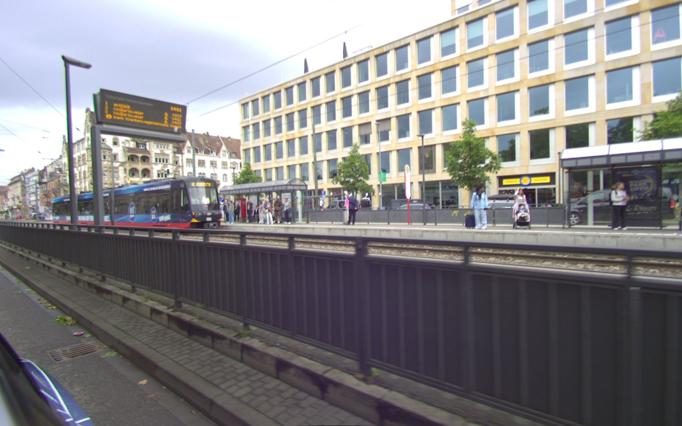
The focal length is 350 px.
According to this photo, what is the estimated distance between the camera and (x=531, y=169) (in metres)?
31.1

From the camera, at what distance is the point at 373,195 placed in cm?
3634

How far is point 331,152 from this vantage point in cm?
4693

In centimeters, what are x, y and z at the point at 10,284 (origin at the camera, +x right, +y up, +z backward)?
(-718, -155, -783)

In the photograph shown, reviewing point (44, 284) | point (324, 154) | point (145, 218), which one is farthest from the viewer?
point (324, 154)

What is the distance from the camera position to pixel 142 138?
291 inches

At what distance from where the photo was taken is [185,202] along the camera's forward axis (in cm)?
2129

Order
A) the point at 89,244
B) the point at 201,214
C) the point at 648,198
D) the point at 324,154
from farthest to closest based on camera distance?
the point at 324,154
the point at 201,214
the point at 648,198
the point at 89,244

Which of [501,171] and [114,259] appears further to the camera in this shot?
[501,171]

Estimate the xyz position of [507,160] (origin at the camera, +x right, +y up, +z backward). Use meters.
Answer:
(18.03, 5.23, -37.21)

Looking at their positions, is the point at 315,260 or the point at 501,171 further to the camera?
the point at 501,171

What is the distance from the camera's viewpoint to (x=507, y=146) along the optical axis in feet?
125

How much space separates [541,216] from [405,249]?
7.23 metres

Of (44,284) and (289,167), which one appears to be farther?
(289,167)

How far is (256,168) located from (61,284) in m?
51.3

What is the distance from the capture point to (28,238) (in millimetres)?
10697

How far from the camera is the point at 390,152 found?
41.0m

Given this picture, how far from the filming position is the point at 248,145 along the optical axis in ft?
192

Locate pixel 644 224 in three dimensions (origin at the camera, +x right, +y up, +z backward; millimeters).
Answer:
(11090, -440, -12741)

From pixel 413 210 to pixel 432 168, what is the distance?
66.1 feet

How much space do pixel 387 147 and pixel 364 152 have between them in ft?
10.9

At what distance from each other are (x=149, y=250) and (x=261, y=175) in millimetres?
53150

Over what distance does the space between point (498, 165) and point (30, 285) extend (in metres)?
28.5
